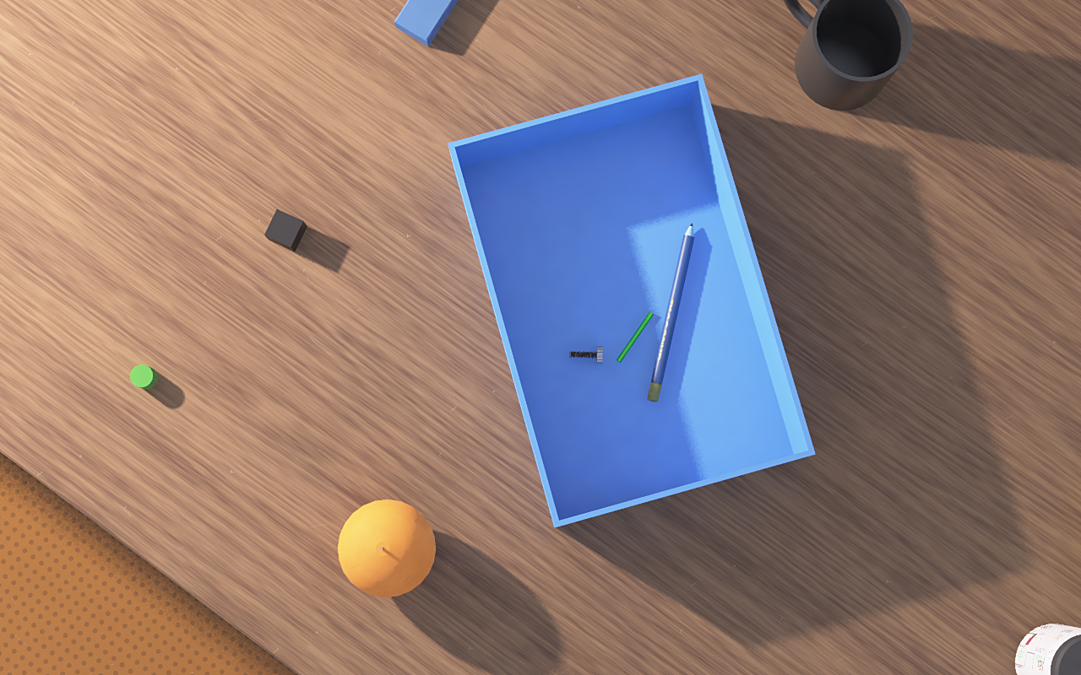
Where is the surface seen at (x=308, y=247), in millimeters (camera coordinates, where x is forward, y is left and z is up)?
(1319, 185, 72)

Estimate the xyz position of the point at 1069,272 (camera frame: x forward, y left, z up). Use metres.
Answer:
(1.316, -0.421, 0.052)

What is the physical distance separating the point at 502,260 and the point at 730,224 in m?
0.18

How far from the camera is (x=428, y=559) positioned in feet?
4.08

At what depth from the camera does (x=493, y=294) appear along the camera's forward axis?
123.9 cm

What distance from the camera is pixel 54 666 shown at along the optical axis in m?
1.89

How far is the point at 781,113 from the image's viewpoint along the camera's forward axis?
133.1cm

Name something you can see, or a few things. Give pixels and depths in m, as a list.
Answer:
- bolt (589, 354): 1.296 m
- pen (671, 315): 1.300 m

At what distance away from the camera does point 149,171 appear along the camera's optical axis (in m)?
1.33

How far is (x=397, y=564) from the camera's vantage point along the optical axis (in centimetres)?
122.5

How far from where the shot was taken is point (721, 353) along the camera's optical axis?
1306mm

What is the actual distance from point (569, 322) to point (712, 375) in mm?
120

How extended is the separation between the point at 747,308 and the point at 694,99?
170mm

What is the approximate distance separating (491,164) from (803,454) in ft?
1.11

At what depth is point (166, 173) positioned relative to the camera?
1326 millimetres
